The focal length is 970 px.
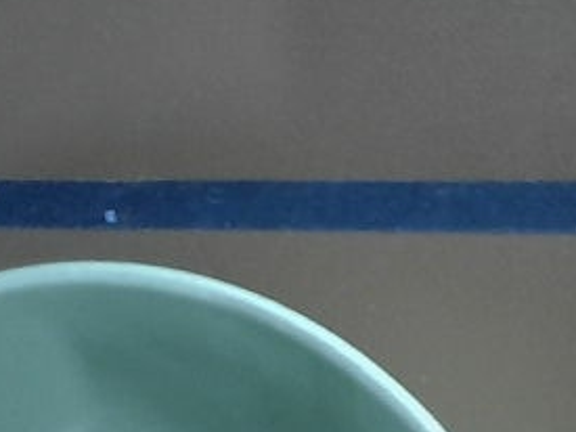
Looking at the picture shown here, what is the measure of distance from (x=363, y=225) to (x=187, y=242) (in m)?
0.036

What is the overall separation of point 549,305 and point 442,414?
0.095ft

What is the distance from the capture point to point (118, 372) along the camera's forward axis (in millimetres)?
175

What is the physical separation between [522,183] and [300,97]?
47mm

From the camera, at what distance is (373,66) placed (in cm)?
18.8

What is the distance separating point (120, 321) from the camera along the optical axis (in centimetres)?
16.5

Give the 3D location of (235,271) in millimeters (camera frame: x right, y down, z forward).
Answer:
(-10, 11, 194)

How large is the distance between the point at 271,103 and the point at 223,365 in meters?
0.053

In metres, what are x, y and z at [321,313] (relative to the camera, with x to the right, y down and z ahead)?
(0.007, 0.019, 0.190)

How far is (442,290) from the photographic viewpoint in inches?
7.24

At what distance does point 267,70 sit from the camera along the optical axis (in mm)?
194

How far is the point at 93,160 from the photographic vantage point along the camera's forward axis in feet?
0.663

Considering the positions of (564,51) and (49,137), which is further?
(49,137)

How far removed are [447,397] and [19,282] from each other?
80mm

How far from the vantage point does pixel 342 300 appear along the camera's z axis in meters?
0.189

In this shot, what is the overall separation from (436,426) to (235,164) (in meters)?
0.064

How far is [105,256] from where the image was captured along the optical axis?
201 millimetres

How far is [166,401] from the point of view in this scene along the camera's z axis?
180mm

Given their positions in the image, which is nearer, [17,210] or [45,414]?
[45,414]

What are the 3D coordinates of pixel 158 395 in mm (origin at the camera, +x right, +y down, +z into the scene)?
(-23, 32, 179)
